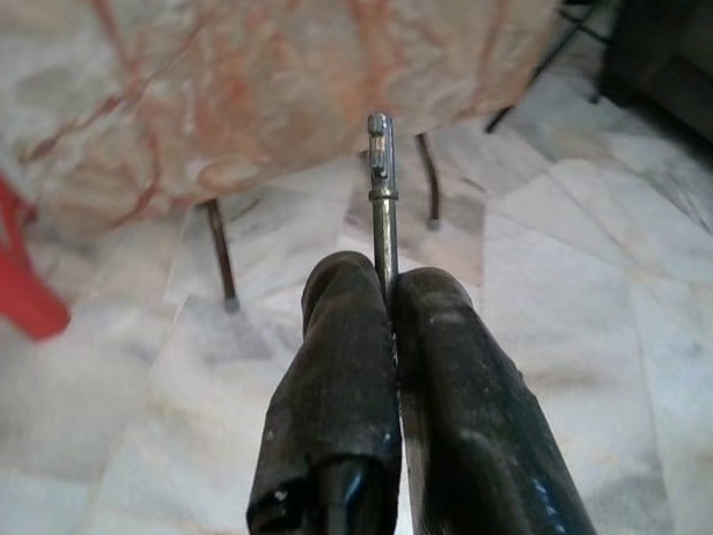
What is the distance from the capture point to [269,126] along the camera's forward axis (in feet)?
2.172

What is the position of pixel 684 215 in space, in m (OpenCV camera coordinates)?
(0.810, -0.127, 1.141)

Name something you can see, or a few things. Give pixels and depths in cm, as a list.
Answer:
- thin metal key [382, 184]: 9.9 cm

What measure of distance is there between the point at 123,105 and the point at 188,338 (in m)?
0.430

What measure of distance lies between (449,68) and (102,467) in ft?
2.710

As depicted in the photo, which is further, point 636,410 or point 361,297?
point 636,410

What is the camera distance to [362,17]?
2.007 ft

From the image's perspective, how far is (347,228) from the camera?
0.997 meters

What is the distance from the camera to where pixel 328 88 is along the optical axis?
0.668m

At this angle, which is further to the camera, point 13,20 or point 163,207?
point 163,207

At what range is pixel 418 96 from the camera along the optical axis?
778 millimetres

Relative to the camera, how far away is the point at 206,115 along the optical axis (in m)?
0.597

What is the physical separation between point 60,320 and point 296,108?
55.2cm

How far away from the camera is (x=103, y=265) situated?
35.22 inches

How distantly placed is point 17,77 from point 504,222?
90.6 cm

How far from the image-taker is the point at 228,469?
71.0cm

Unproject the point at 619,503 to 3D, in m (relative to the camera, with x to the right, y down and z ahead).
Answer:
(0.419, 0.375, 0.742)

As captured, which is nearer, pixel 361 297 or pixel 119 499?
pixel 361 297
